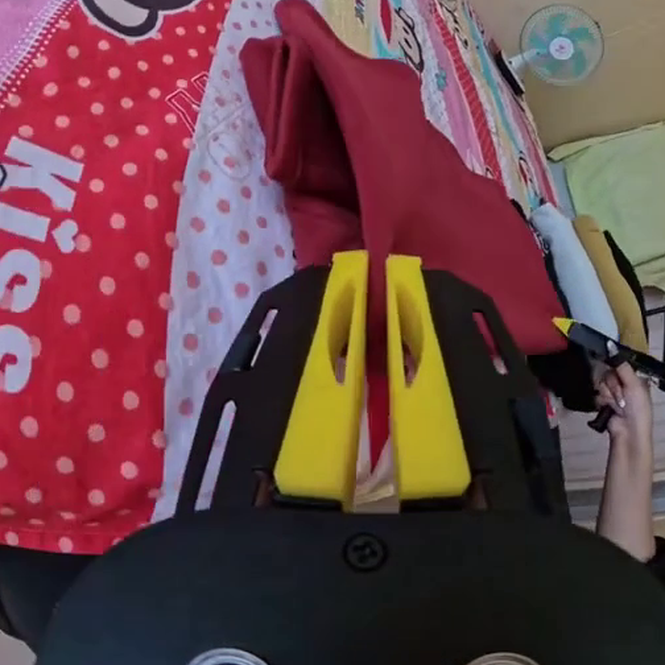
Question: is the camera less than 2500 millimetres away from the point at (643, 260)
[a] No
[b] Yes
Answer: b

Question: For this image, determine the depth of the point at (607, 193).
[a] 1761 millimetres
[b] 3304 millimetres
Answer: a

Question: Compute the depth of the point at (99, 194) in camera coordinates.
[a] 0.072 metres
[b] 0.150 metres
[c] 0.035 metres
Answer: b

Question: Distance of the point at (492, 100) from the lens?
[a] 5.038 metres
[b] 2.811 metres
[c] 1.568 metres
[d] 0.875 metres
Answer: d

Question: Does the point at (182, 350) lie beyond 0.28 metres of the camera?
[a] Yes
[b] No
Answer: b

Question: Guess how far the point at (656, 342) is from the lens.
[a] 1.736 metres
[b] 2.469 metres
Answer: a

